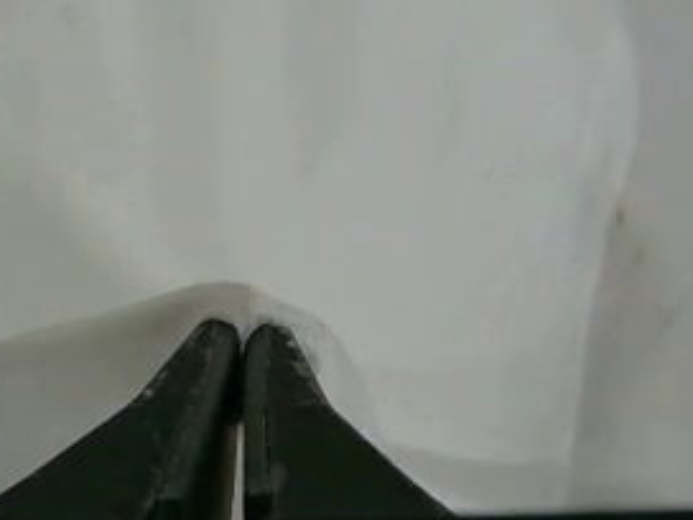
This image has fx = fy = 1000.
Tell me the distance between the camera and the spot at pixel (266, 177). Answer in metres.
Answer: 0.277m
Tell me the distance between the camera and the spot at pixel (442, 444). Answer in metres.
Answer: 0.355m
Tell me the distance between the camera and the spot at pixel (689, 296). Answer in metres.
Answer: 0.574m
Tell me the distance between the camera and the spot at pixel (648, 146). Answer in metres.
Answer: 0.520m
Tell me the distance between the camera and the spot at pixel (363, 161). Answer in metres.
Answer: 0.315m
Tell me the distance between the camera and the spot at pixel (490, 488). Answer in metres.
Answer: 0.384m
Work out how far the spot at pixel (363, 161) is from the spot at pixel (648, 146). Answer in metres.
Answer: 0.255m
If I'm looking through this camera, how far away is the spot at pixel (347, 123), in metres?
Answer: 0.309m
